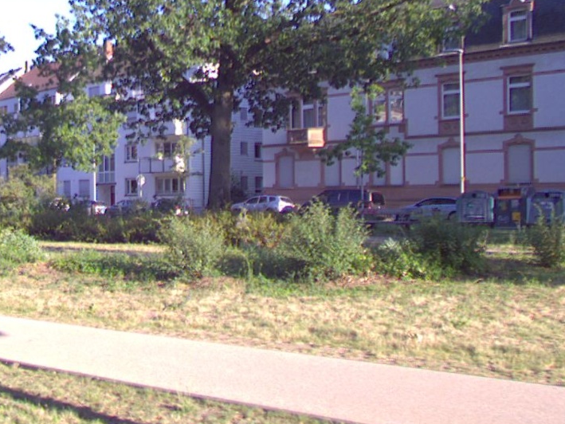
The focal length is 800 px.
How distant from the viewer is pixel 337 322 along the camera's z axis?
8990mm

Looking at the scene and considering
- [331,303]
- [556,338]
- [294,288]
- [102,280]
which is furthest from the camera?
[102,280]

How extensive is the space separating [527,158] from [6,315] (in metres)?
40.9

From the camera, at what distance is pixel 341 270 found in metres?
11.2

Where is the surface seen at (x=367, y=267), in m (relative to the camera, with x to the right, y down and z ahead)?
(1.12, 0.74, 11.60)

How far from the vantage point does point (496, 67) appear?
4775 centimetres

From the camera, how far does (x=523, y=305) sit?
9.74 m

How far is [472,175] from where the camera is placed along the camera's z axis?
159 feet

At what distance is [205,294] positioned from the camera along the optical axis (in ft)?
36.3

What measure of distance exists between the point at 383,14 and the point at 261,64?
211 inches

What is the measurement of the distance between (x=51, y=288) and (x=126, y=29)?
19470mm

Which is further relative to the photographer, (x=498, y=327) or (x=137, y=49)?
(x=137, y=49)

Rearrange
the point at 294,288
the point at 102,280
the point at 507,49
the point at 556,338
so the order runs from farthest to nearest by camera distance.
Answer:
1. the point at 507,49
2. the point at 102,280
3. the point at 294,288
4. the point at 556,338

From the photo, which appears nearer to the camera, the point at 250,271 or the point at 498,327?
the point at 498,327

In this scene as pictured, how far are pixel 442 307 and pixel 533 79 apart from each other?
130 feet

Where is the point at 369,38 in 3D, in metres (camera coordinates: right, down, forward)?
(3.27, -6.64, 32.60)

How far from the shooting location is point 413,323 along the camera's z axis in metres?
8.91

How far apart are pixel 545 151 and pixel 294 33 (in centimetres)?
1708

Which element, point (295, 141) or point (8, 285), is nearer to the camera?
point (8, 285)

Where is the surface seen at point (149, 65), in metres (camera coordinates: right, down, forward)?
(-5.73, -6.18, 34.01)

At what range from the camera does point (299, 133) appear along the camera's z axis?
53.7 m

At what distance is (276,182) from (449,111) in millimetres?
12292

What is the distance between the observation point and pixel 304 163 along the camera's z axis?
2146 inches
